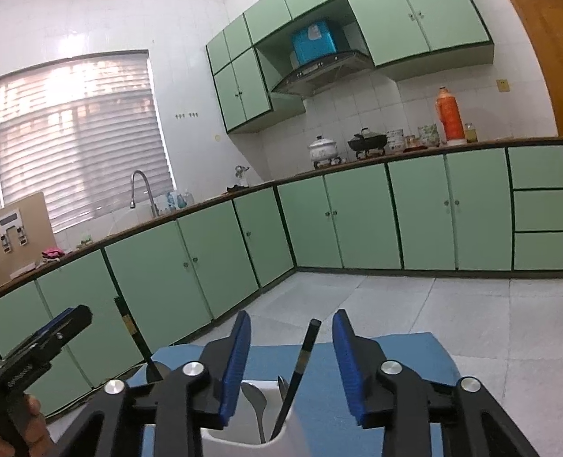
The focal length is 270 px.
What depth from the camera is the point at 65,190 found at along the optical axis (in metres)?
1.43

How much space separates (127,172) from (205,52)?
5.001 feet

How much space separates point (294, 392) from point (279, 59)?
2.58 m

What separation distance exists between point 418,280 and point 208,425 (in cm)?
172.2

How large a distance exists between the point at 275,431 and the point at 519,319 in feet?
4.21

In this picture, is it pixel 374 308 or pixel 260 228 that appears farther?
pixel 260 228

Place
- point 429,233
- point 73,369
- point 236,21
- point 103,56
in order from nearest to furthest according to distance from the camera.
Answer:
1. point 73,369
2. point 429,233
3. point 103,56
4. point 236,21

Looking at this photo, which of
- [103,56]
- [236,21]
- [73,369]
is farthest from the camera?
[236,21]

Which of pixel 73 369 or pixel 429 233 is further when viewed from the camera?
pixel 429 233

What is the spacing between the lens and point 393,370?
69 mm

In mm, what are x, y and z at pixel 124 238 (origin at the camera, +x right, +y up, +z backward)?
(-851, -41, -1291)

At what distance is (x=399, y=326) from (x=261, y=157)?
85.06 inches

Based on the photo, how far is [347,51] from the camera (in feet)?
4.73

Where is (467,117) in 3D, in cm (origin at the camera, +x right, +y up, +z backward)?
(127.9, 81.1, -144.8)

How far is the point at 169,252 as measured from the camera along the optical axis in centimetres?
147.2

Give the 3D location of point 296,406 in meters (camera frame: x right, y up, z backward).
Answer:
(0.019, -0.243, -0.313)

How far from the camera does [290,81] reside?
5.984ft

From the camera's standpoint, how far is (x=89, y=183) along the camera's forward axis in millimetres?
1571

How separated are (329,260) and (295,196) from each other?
54.1 centimetres

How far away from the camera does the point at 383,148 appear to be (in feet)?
5.74

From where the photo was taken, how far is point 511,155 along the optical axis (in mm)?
959

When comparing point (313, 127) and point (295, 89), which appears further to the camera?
point (313, 127)

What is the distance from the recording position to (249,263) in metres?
1.91
